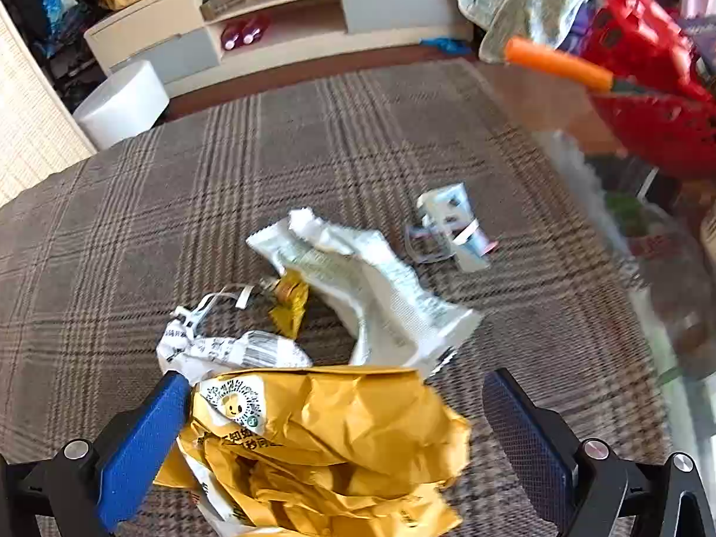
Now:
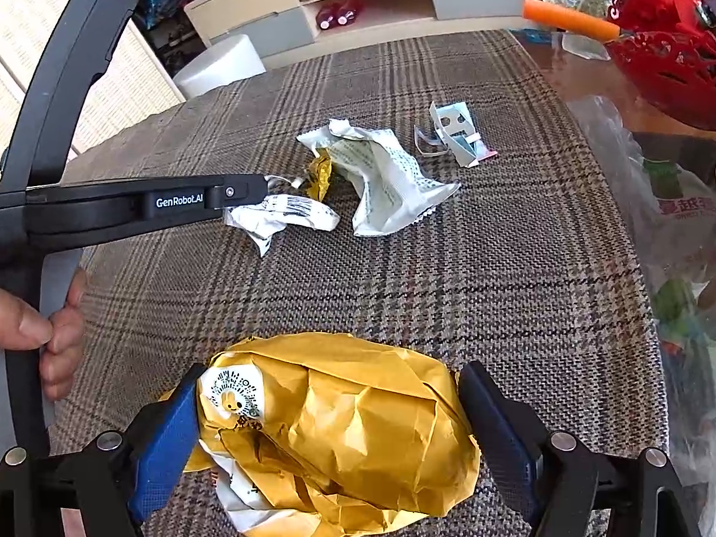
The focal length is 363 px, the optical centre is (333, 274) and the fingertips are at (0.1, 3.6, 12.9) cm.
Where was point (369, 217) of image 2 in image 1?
[369, 360]
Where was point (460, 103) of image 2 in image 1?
[454, 186]
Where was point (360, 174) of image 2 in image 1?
[350, 304]
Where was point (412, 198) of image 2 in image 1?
[427, 340]
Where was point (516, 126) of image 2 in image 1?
[508, 202]
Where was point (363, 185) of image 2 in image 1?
[357, 320]
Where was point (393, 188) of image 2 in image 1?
[400, 325]
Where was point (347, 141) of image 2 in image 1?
[322, 254]
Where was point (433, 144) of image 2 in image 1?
[418, 236]
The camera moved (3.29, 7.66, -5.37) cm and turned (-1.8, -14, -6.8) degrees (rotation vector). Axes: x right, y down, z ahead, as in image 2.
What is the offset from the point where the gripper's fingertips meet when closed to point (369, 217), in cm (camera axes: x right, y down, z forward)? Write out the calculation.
Match in image 1: (369, 360)
Lens distortion: small
With the camera's turn undone = (369, 360) rotated by (1.8, 14, 6.8) degrees = (451, 361)
Disparity in y = 361 − 217 = 144 px
Pixels from centre = 361 − 274 = 87 px
Depth = (focal length × move down − pixels from centre × move ahead) ÷ disparity = (363 × 7.66 − 87 × (-5.37)) ÷ 144 = (2780.58 − (-467.19)) ÷ 144 = 3247.77 ÷ 144 = 22.6 cm
Right of the camera = (x − centre x) × depth ÷ focal length = (369 − 333) × 22.6 ÷ 363 = 2.2 cm
Down from the camera = (y − centre y) × depth ÷ focal length = (217 − 274) × 22.6 ÷ 363 = -3.5 cm
Offset = (right, down, depth) − fingertips = (2.2, -3.5, 22.6) − (0.1, 3.6, 12.9) = (2.1, -7.1, 9.7) cm
Between the fingers? no
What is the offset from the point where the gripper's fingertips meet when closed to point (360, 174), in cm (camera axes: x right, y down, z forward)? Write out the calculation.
Match in image 1: (350, 304)
Lens distortion: small
With the camera's turn undone = (350, 304) rotated by (1.8, 14, 6.8) degrees = (438, 301)
Disparity in y = 301 − 174 = 127 px
Pixels from centre = 301 − 274 = 27 px
Depth = (focal length × move down − pixels from centre × move ahead) ÷ disparity = (363 × 7.66 − 27 × (-5.37)) ÷ 127 = (2780.58 − (-144.99)) ÷ 127 = 2925.57 ÷ 127 = 23.0 cm
Right of the camera ≈ 1.8 cm
Down from the camera ≈ -6.5 cm
Offset = (right, down, depth) − fingertips = (1.8, -6.5, 23.0) − (0.1, 3.6, 12.9) = (1.7, -10.1, 10.1) cm
Between the fingers? no
